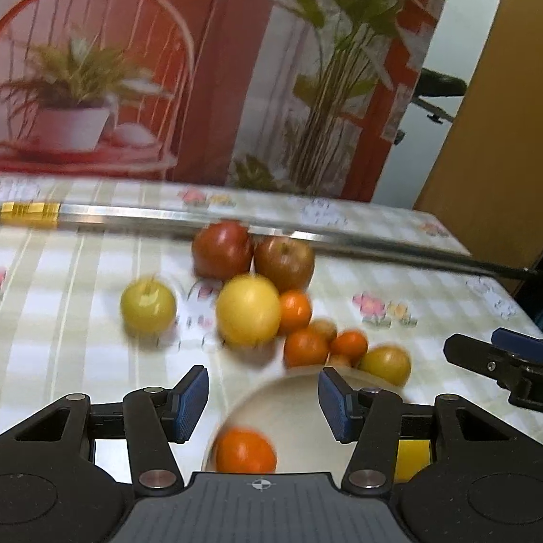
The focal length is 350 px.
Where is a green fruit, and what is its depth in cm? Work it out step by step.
Location: (148, 302)
Edge pixels: (148, 277), (148, 333)
Span in the image = 333 − 277 = 56 px
Real span ≈ 4.3 cm
Depth = focal length × real span / span in the image = 350 × 4.3 / 56 = 26.9 cm
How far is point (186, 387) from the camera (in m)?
0.107
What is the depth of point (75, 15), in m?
0.394
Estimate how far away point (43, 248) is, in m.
0.315
